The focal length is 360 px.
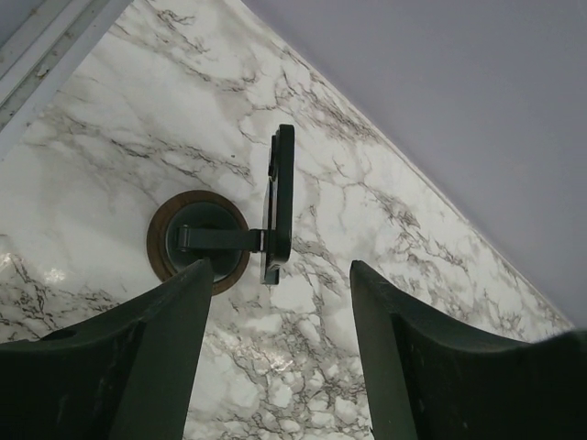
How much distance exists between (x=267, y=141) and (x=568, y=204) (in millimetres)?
442

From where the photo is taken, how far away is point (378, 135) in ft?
1.615

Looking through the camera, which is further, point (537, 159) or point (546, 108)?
point (537, 159)

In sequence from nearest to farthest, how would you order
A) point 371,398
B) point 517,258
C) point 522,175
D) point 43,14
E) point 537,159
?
point 371,398 < point 43,14 < point 537,159 < point 522,175 < point 517,258

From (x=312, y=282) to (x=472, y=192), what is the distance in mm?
324

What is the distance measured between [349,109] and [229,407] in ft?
1.201

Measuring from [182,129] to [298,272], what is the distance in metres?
0.181

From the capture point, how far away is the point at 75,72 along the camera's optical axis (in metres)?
0.274

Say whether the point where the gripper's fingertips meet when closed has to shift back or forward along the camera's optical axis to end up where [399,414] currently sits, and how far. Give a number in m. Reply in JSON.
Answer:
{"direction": "back", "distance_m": 0.070}

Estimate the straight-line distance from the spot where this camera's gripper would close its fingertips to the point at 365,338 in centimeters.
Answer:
4.8

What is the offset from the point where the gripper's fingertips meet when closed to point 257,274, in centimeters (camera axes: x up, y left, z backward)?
(-3.0, 3.1, -19.9)

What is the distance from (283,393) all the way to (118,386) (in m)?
0.310

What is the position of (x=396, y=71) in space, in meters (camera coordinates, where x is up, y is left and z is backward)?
(0.175, -0.115, -0.407)

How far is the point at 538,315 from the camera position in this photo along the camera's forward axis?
2.444 ft

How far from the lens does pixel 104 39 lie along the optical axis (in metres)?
0.290

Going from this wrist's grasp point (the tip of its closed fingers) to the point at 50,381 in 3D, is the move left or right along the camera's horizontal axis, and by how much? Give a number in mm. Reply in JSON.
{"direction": "left", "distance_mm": 30}

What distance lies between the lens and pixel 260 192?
364mm

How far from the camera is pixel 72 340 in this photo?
0.069 m

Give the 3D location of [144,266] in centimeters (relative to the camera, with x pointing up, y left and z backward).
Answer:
(-3.4, 12.1, -28.7)

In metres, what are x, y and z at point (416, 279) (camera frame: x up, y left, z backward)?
(-0.077, -0.170, -0.503)

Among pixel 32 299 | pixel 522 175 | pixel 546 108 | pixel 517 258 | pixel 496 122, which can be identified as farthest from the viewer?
pixel 517 258

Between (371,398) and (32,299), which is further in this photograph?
(32,299)

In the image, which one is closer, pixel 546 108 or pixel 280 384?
pixel 280 384

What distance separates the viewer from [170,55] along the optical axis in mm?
323

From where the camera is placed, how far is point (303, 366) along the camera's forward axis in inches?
14.47

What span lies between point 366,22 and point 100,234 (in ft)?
1.060

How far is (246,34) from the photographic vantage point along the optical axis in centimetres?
37.8
